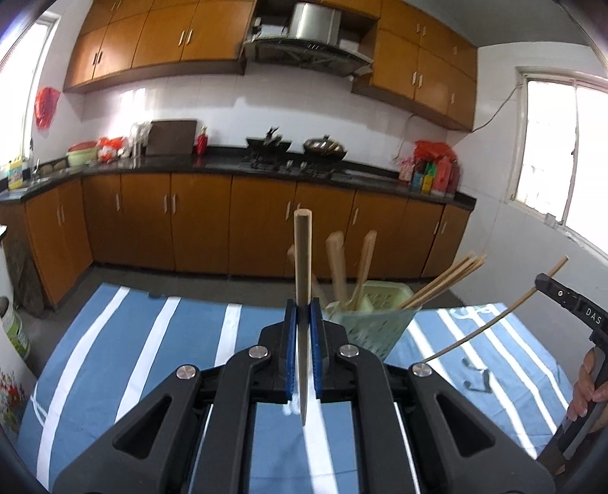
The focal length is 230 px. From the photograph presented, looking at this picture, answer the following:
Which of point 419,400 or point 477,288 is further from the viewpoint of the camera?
point 477,288

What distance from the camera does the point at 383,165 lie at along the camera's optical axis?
196.9 centimetres

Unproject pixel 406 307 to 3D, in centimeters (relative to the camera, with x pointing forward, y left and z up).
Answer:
(30.7, -14.9, -8.8)

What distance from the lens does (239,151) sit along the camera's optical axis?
1.70 meters

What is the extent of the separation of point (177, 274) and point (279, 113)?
1454mm

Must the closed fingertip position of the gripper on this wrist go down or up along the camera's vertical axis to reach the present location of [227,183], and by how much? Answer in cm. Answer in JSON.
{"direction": "up", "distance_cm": 40.2}

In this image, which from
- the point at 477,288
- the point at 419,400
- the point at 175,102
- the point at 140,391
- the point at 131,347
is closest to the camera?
the point at 419,400

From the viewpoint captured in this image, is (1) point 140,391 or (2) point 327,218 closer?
(1) point 140,391

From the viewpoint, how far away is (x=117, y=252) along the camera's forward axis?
1302mm

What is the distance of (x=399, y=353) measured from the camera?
0.40 m

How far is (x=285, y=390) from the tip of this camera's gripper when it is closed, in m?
0.07

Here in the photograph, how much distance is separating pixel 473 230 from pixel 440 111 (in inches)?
42.09

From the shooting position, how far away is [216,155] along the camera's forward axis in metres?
1.63

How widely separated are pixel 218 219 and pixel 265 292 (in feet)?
1.87

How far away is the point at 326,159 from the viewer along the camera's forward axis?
1.55 metres

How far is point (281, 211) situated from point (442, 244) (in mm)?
1394

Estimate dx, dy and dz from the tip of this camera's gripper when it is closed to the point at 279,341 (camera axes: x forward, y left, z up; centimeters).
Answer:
(-4.7, 0.9, -0.1)

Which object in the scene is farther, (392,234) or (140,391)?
(392,234)

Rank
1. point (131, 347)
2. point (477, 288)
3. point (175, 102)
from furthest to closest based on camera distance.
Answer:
point (477, 288) > point (175, 102) > point (131, 347)

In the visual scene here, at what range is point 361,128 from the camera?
179.7 cm

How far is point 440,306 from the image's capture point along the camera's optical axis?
164.8 cm

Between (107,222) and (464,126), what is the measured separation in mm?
2973

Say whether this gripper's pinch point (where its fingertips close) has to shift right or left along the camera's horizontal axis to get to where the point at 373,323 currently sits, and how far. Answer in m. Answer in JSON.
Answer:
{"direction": "right", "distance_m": 0.096}

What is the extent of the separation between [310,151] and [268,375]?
1.61 meters

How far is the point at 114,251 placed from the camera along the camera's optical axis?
1294 millimetres

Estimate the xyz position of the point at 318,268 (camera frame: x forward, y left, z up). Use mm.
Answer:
(1658, -107, -156)

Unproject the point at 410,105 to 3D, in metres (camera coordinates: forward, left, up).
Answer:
(1.538, -0.888, 1.175)
